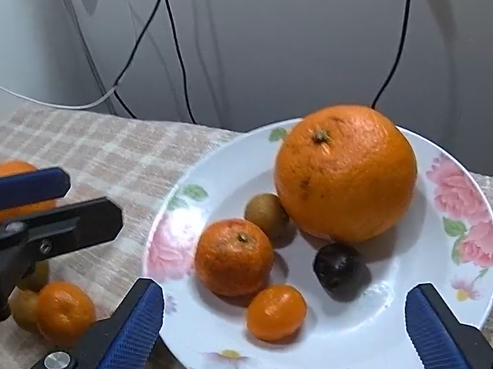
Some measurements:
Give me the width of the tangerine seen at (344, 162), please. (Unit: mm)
about 70 mm
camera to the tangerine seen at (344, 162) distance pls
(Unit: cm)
about 16.4 cm
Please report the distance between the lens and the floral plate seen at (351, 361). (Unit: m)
about 0.143 m
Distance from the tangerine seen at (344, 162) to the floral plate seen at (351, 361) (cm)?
about 8.7 cm
